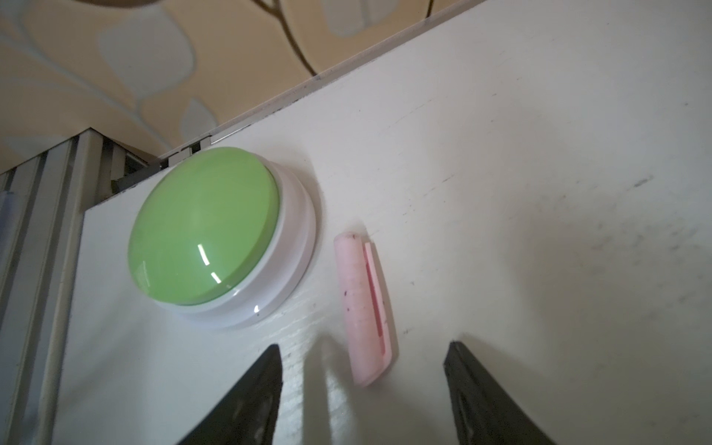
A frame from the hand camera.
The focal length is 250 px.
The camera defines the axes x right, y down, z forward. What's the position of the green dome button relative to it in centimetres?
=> -6.9, 0.2, 10.9
